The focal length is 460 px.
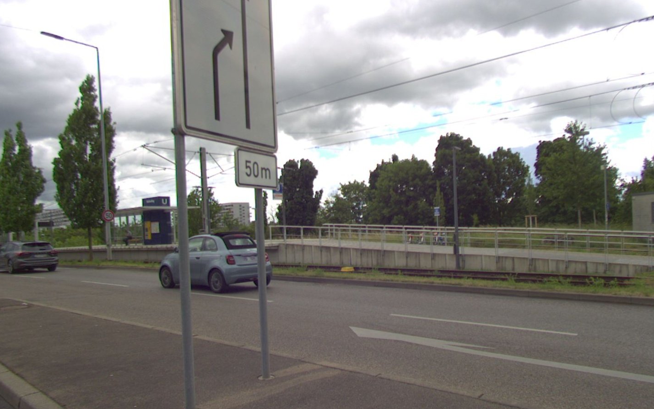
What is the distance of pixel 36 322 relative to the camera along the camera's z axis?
7395 millimetres

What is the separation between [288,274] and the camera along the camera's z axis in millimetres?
11740

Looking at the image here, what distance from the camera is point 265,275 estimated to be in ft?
36.5

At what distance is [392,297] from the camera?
1025 cm

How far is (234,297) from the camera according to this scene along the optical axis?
420 inches

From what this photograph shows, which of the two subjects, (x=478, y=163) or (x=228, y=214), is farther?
(x=228, y=214)

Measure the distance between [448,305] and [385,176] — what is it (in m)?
37.3

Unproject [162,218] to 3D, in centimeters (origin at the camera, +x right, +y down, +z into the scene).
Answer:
(-1235, 105, 3476)

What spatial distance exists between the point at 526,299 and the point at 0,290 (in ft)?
48.8

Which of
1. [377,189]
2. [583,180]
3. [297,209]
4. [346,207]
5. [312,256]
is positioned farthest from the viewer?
[297,209]

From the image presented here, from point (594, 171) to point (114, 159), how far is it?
98.1 feet

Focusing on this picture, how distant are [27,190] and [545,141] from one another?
144 ft

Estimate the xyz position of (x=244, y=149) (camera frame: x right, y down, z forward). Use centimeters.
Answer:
(-72, -47, 407)

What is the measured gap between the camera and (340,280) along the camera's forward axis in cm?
1293

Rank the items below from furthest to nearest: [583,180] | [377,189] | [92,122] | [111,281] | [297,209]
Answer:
[297,209] > [377,189] > [583,180] > [92,122] > [111,281]

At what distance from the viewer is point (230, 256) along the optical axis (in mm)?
11379

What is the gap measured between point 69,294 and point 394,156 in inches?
1653

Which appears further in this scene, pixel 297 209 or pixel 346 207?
pixel 297 209

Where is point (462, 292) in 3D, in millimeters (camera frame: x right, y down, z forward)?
(3190, 2011, 10514)

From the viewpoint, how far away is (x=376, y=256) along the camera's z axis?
798 inches

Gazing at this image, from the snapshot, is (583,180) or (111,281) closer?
(111,281)

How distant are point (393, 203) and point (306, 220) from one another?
1629 centimetres

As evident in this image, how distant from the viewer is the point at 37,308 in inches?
362
